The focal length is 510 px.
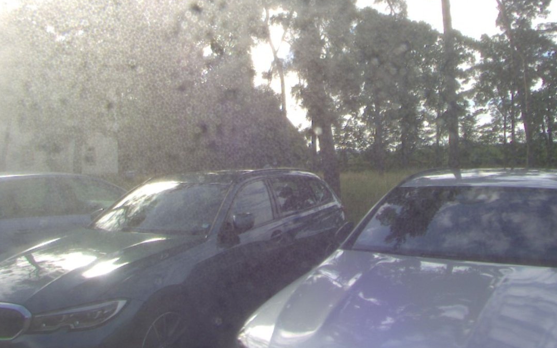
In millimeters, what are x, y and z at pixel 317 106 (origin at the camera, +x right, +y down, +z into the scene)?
(902, -1496, 11721)

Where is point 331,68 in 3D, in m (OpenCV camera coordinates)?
(1.05, -2.01, 10.11)

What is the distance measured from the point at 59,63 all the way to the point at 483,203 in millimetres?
32198

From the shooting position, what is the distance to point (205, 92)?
2349 centimetres

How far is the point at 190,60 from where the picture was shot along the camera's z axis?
8.93 m

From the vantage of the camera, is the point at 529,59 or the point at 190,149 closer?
the point at 190,149

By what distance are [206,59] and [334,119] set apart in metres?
3.70

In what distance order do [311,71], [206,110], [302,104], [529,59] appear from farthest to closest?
[529,59] → [206,110] → [302,104] → [311,71]

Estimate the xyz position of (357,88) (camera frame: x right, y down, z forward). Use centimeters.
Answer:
(205, -214, 1329)

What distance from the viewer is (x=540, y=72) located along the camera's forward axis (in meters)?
50.3

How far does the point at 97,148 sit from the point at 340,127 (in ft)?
188

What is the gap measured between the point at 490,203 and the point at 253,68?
2159cm

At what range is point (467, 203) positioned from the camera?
11.1ft

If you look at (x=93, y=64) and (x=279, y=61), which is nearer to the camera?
(x=279, y=61)

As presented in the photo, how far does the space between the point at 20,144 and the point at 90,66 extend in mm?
36504

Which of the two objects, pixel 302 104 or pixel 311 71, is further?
pixel 302 104

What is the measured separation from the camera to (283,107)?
9753 mm

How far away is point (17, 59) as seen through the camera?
93.3ft

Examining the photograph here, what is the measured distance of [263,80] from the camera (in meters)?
9.52

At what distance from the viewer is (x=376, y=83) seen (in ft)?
160

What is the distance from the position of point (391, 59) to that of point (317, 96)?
1.87 m

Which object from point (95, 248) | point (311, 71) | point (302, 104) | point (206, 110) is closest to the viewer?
point (95, 248)

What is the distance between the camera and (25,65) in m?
28.6
